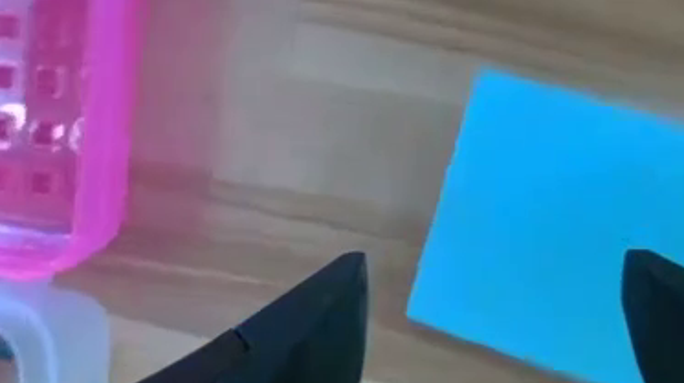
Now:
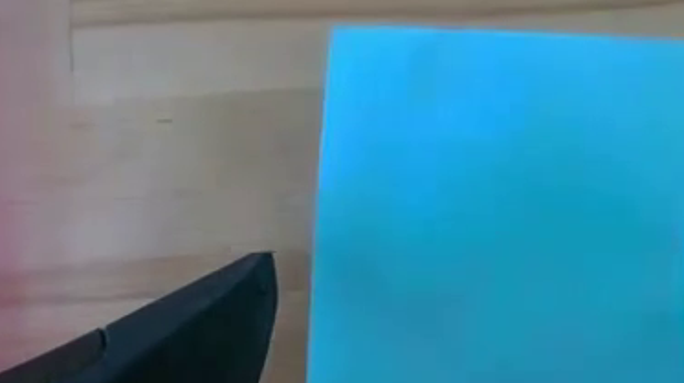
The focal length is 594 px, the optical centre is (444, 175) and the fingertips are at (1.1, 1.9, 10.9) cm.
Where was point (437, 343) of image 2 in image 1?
[502, 305]
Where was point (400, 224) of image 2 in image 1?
[498, 220]
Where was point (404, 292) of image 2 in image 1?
[489, 266]
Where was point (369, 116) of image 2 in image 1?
[493, 140]
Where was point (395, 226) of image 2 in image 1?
[494, 221]
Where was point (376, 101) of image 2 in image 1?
[500, 131]
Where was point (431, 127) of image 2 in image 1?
[535, 159]
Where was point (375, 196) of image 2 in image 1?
[485, 197]
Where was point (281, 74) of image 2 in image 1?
[437, 89]
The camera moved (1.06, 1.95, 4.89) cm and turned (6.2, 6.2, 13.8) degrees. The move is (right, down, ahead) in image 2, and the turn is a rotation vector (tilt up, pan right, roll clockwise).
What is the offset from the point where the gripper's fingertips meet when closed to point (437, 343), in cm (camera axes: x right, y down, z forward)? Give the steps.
In image 1: (502, 305)
Lens distortion: small
With the camera's turn undone = (502, 305) rotated by (-6.2, -6.2, -13.8) degrees = (477, 362)
Shift in x = 477 − 437 = 40 px
Pixels from centre = 477 − 444 = 33 px
Depth = (focal length × move right − pixels from centre × move ahead) / shift = (594 × 1.06 − 33 × 4.89) / 40 = (629.64 − 161.37) / 40 = 468.27 / 40 = 11.7 cm
Right of the camera = (x − centre x) × depth / focal length = (437 − 444) × 11.7 / 594 = -0.1 cm
Down from the camera = (y − centre y) × depth / focal length = (343 − 175) × 11.7 / 594 = 3.3 cm
From the fingertips = (right, down, depth) − fingertips = (-0.1, 3.3, 11.7) − (1.1, 1.9, 10.9) = (-1.2, 1.4, 0.8) cm
Between the fingers? maybe
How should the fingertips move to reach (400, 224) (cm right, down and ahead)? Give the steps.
In image 1: (498, 220)
Lens distortion: small
With the camera's turn undone = (498, 220) rotated by (-6.2, -6.2, -13.8) degrees = (451, 278)
Shift in y = 278 − 224 = 54 px
Pixels from centre = 278 − 175 = 103 px
Depth = (focal length × move down − pixels from centre × move ahead) / shift = (594 × 1.95 − 103 × 4.89) / 54 = (1158.3 − 503.67) / 54 = 654.63 / 54 = 12.1 cm
Right of the camera = (x − centre x) × depth / focal length = (400 − 444) × 12.1 / 594 = -0.9 cm
Down from the camera = (y − centre y) × depth / focal length = (224 − 175) × 12.1 / 594 = 1.0 cm
From the fingertips = (right, down, depth) − fingertips = (-0.9, 1.0, 12.1) − (1.1, 1.9, 10.9) = (-2.0, -0.9, 1.2) cm
Between the fingers? maybe
